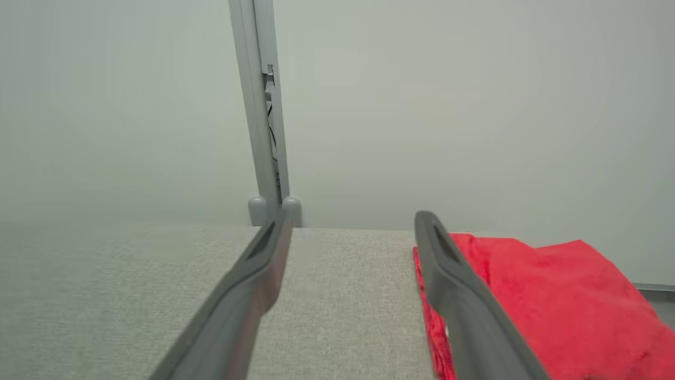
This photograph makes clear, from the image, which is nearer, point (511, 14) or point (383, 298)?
point (383, 298)

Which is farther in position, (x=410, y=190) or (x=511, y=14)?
(x=410, y=190)

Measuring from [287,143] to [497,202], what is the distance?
431 millimetres

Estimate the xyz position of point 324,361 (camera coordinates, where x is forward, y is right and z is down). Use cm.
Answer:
(21.6, -0.9, 12.1)

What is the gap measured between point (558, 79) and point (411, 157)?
0.876 ft

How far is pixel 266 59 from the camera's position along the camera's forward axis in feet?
1.732

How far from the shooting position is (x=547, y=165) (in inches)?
21.98

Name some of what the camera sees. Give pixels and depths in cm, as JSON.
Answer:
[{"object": "grey post", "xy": [266, 133], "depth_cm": 59.7}]

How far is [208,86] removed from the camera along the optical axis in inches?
21.70

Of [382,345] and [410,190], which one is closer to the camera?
[382,345]

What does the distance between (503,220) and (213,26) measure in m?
0.637

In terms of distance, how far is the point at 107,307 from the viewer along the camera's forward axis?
0.859 ft

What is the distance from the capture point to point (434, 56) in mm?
493

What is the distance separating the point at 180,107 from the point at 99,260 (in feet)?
1.105

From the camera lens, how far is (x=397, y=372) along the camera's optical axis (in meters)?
0.209

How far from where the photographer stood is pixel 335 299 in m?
0.268

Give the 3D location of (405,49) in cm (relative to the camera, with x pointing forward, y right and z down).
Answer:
(49.4, 10.7, -22.1)

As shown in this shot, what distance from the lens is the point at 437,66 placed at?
501 mm
